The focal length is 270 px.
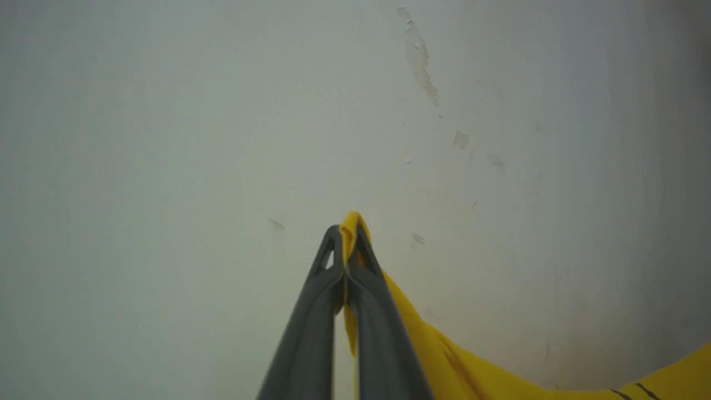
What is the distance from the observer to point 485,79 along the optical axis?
26.5 cm

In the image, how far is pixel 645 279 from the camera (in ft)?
0.974

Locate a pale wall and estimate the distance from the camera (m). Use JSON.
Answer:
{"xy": [166, 138], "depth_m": 0.217}

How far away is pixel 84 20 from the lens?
20.1 cm

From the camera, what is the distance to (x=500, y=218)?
0.263 meters

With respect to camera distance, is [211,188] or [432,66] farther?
[432,66]

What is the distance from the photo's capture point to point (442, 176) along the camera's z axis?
255mm

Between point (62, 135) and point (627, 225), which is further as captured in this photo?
point (627, 225)

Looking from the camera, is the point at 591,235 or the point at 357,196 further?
the point at 591,235

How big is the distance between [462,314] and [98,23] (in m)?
0.394

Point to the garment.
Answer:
(444, 355)

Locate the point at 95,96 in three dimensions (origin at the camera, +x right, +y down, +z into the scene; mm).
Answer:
(-201, -75, 206)

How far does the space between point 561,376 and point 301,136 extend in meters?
0.360

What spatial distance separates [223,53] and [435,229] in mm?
238

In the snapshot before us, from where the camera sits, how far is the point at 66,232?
205 millimetres

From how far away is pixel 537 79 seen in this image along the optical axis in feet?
0.901

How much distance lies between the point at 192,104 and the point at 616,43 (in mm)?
448

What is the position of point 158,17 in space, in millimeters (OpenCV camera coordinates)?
(-157, -142, 214)

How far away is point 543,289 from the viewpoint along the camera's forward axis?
269mm
